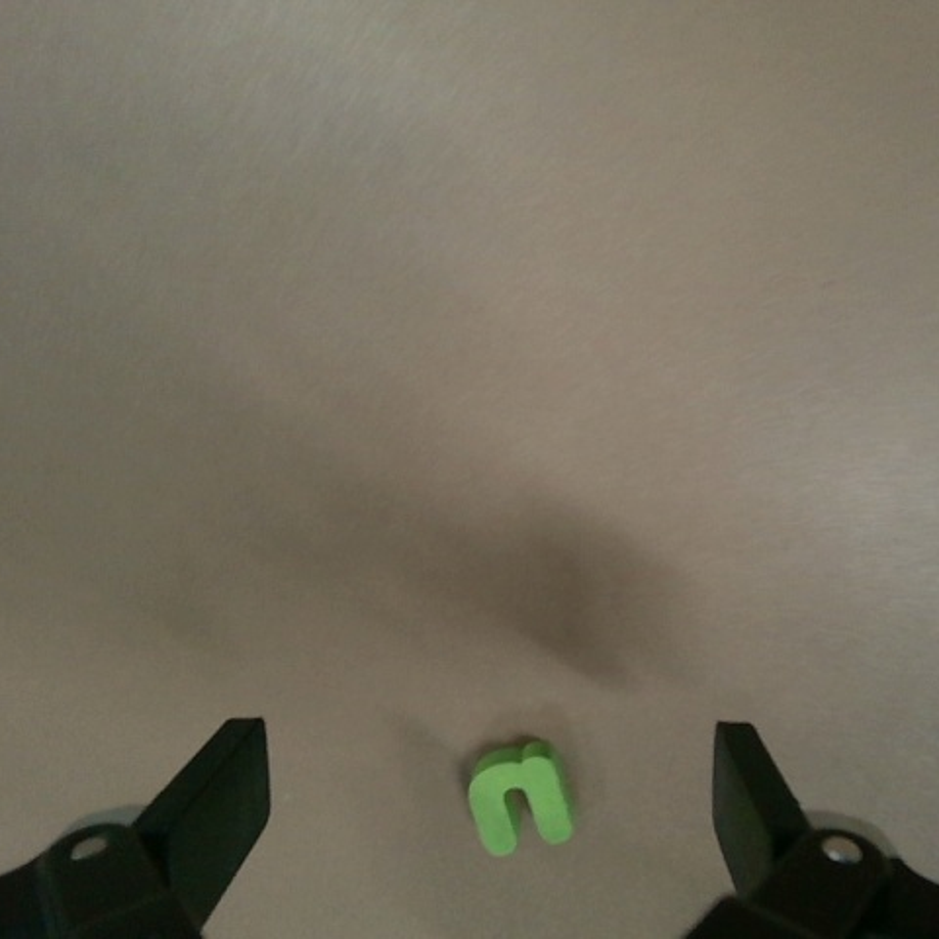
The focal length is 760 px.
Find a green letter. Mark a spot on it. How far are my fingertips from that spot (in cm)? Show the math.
Where the fingertips would meet: pixel (490, 764), depth: about 16.4 cm
Green letter: pixel (529, 771), depth: about 18.3 cm
Forward = object depth - fingertip depth = 18.3 - 16.4 = 1.9 cm
Right of the fingertips: about 0.8 cm
Down from the fingertips: about 0.9 cm
Total distance = sqrt(forward^2 + right^2 + down^2) = sqrt(1.9^2 + 0.8^2 + 0.9^2) = 2.2 cm
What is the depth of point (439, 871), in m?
0.198
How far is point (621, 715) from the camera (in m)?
0.187
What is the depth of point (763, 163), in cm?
16.5
